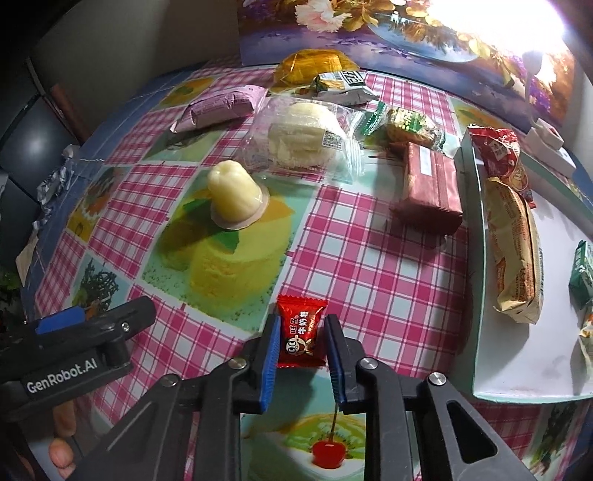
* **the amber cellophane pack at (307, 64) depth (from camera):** 20.8 cm
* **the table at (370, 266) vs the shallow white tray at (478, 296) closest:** the shallow white tray
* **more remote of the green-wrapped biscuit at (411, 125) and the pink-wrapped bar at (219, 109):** the pink-wrapped bar
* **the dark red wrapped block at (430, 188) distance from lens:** 12.7 cm
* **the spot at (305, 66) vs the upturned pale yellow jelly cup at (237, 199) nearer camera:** the upturned pale yellow jelly cup at (237, 199)
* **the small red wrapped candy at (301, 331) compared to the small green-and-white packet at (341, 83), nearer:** the small red wrapped candy
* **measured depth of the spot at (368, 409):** 6.1 cm
